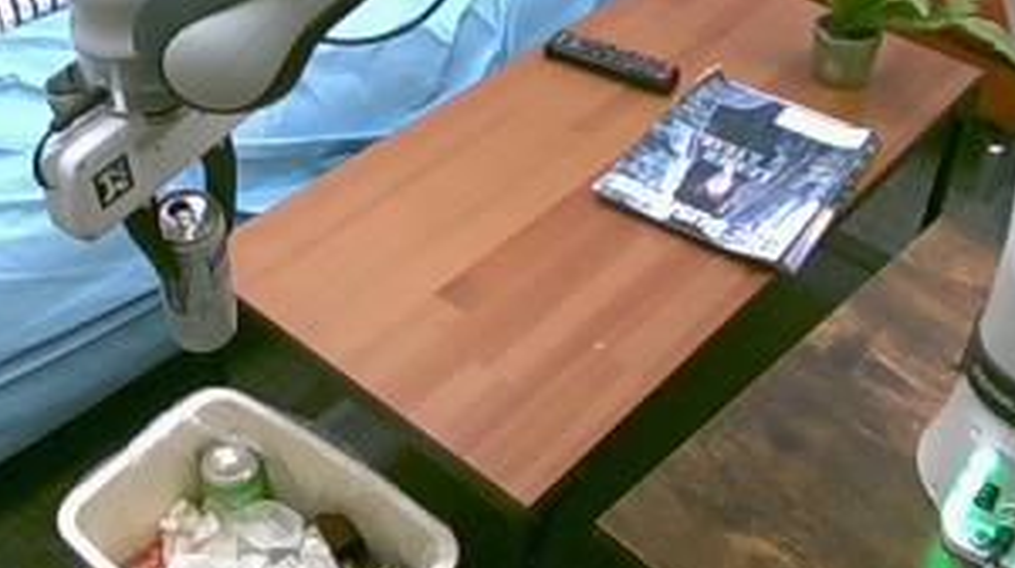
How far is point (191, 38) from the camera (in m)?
0.759
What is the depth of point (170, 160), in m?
0.957
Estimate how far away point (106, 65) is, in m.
0.880
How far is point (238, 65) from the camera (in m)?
0.766
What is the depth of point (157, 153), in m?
0.943
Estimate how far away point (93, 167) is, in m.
0.895
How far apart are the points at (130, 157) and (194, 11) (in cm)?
20.6
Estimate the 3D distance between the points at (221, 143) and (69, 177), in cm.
14.9
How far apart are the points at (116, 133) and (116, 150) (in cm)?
1.5
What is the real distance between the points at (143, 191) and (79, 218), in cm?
5.6
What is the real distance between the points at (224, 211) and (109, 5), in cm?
24.5
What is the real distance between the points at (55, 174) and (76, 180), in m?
0.015
